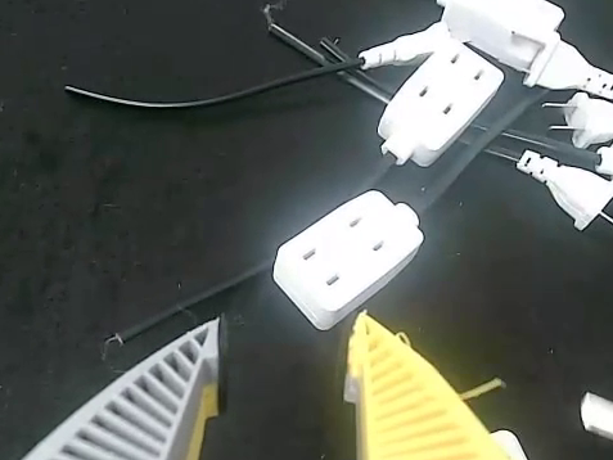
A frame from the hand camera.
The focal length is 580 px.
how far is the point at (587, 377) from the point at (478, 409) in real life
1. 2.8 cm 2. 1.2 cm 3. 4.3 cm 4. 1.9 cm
3. 4.3 cm

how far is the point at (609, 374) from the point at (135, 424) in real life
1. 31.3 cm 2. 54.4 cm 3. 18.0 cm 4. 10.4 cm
3. 18.0 cm

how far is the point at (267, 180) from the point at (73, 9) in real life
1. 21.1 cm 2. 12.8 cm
2. 12.8 cm

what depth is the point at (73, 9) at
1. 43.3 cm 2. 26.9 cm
2. 26.9 cm

